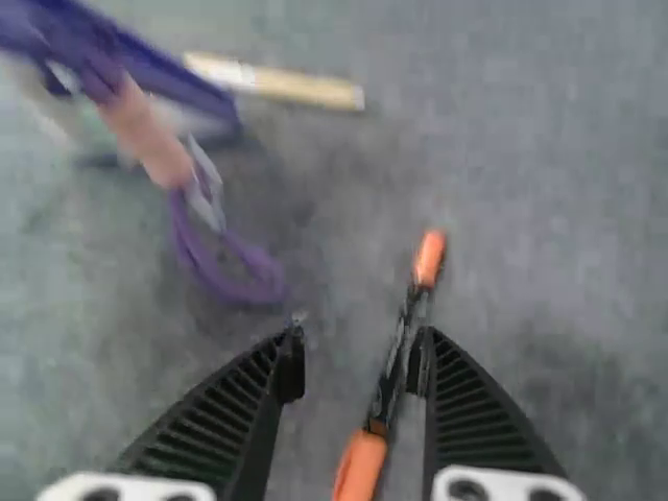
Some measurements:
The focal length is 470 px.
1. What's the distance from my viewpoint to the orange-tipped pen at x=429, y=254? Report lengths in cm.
22.1 cm.
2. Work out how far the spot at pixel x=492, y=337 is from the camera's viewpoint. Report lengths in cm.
21.0 cm.
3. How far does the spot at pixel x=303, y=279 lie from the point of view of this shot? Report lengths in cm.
23.5 cm.
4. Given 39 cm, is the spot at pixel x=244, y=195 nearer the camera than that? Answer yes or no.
Yes.
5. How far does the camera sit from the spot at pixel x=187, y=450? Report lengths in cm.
8.2 cm.
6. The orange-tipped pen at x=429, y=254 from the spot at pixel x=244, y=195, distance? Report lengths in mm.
108 mm.
